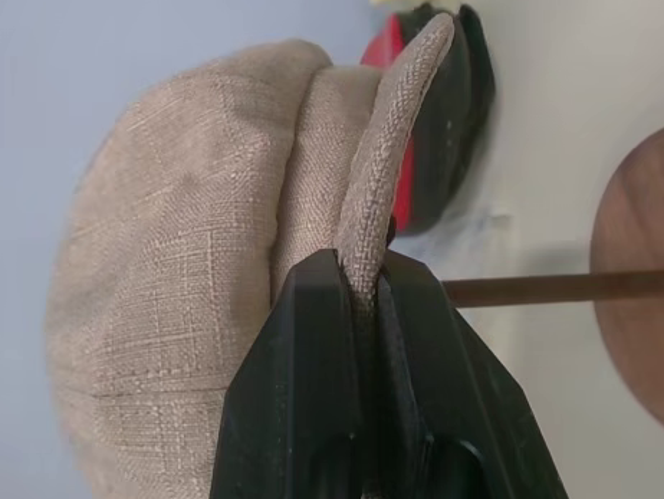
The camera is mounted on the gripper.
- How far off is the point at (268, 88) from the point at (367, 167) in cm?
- Roughly 5.7cm
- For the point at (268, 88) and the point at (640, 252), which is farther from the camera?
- The point at (640, 252)
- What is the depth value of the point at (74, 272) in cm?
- Roughly 15.9cm
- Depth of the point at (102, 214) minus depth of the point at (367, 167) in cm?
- Roughly 6.2cm
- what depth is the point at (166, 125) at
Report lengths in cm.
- Roughly 14.3cm
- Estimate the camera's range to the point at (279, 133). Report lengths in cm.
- Roughly 12.8cm
